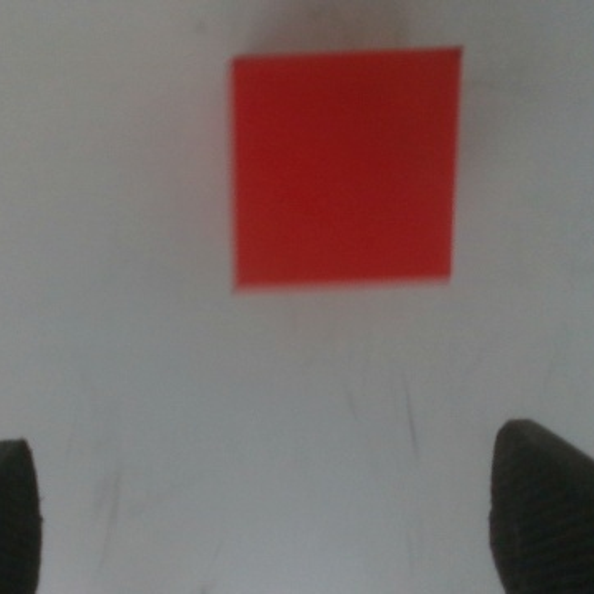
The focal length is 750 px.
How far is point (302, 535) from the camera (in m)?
0.242
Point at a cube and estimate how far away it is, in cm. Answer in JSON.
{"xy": [347, 165], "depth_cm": 16.5}
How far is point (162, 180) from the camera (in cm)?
21.6
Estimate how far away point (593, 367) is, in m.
0.232
